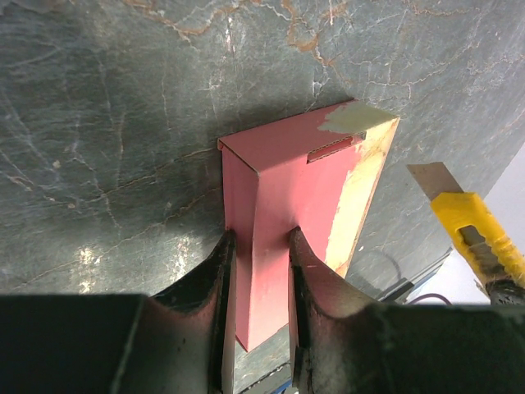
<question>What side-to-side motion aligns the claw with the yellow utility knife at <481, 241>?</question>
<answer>Right by 9.8 centimetres</answer>
